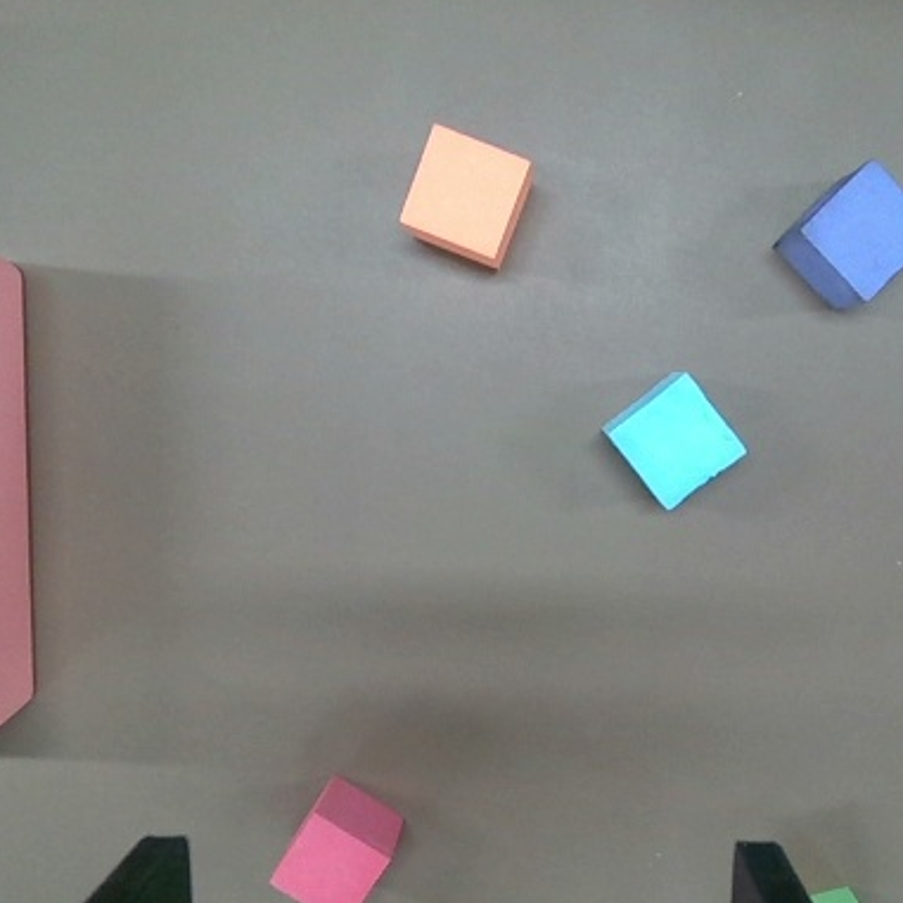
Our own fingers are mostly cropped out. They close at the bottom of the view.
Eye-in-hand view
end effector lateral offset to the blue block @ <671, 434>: 9.8 cm right.
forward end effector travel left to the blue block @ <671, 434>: 39.2 cm.
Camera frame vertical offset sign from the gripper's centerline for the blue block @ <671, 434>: Up.
